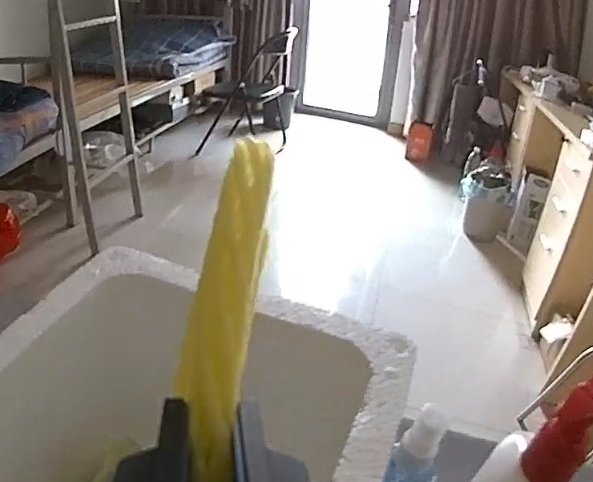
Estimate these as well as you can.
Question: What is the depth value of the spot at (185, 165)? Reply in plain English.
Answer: Roughly 265 cm from the viewpoint.

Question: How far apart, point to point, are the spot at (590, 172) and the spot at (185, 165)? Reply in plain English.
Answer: The distance is about 203 cm.

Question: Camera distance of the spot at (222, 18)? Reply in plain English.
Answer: 322 cm.

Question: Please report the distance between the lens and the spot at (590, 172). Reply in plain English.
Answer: 140 cm.

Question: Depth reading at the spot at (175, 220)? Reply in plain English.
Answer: 212 cm or so.

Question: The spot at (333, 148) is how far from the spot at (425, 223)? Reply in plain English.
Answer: That's roughly 97 cm.

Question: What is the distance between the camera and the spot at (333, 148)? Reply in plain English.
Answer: 318 cm or so.

